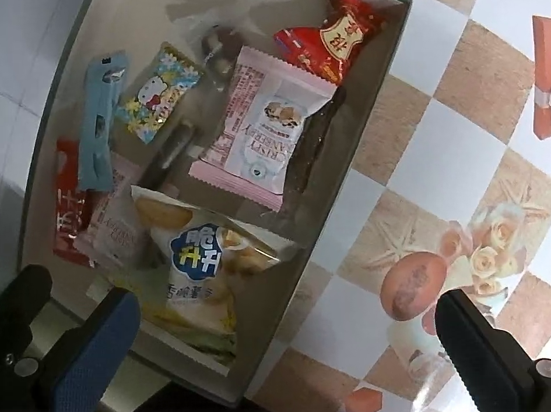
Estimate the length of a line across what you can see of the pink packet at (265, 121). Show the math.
True size ≈ 8.3 cm
Edge pixels: (235, 193), (290, 64)
Size in the image = √((290 - 235)² + (193 - 64)²) = 140 px
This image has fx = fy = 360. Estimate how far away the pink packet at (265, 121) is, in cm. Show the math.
Distance from the camera = focal length · true size / size in the image = 360 · 8.3 / 140 = 21.3 cm
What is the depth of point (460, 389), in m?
0.23
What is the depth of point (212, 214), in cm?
21.3
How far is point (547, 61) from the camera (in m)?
0.19
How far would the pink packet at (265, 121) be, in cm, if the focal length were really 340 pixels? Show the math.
Distance from the camera = focal length · true size / size in the image = 340 · 8.3 / 140 = 20.2 cm
